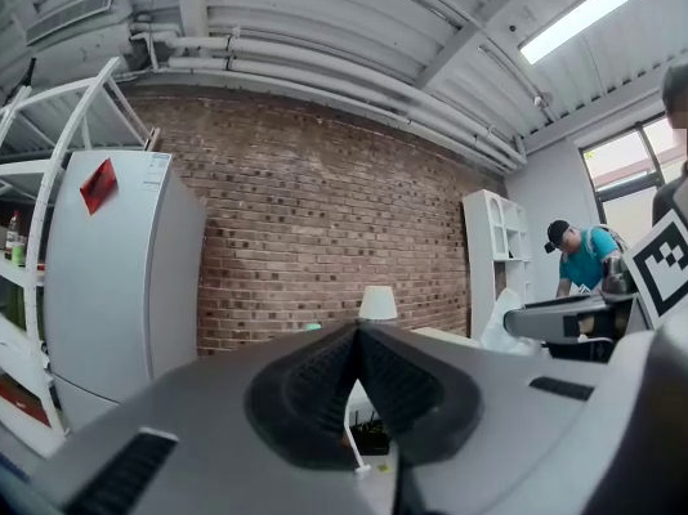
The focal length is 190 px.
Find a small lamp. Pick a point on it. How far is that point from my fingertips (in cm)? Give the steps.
Where the fingertips would meet: at (366, 320), depth ≈ 11.0 cm
Small lamp: at (376, 301), depth ≈ 96.5 cm
Forward = object depth − fingertip depth = 96.5 − 11.0 = 85.5 cm
Right of the fingertips ≈ 11.2 cm
Down from the fingertips ≈ 31.3 cm
Straight-line distance = √(forward² + right² + down²) = √(85.5² + 11.2² + 31.3²) = 91.7 cm
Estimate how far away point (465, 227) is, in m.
1.841
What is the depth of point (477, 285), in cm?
155.4
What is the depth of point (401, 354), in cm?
7.5
